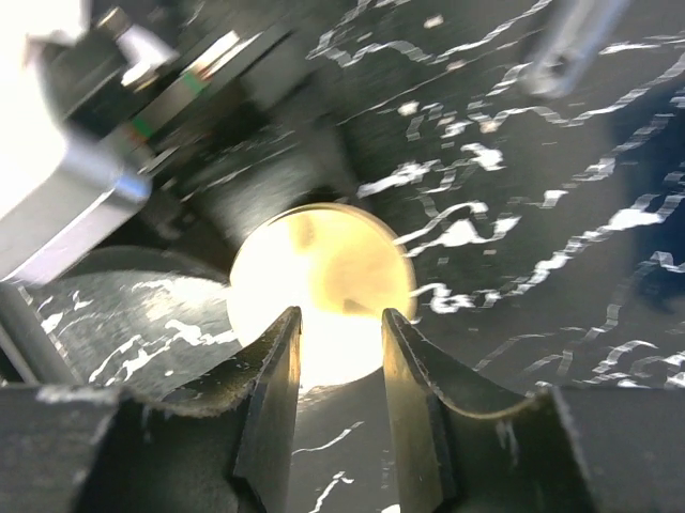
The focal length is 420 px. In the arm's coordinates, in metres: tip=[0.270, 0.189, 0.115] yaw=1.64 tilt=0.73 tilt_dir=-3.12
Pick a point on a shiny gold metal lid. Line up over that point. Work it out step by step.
Shiny gold metal lid: pixel (326, 259)
Spot straight below the gripper: (338, 293)
Gap right in the picture ≈ -0.005 m
Gap up in the picture ≈ 0.015 m
Picture right, in the arm's axes = (cos(yaw), sin(yaw)) = (cos(1.64), sin(1.64)) = (-0.069, 0.998)
Picture up, in the arm's axes = (-sin(yaw), cos(yaw)) = (-0.998, -0.069)
Move = gap right × picture right + gap up × picture up = -0.005 × (-0.069, 0.998) + 0.015 × (-0.998, -0.069) = (-0.015, -0.006) m
Goal = tip + move = (0.270, 0.189) + (-0.015, -0.006) = (0.255, 0.183) m
Distance to move = √((-0.015)² + (-0.006)²) = 0.016 m
Lined up to begin with (within 0.02 m)? 0.016 < 0.02, so yes
